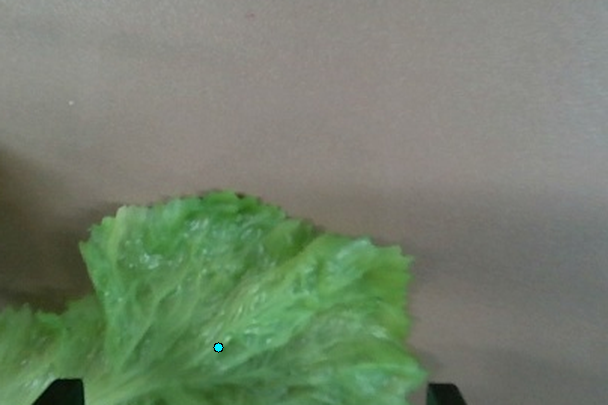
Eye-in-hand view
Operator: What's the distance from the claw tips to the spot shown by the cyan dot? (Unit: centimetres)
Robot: 2
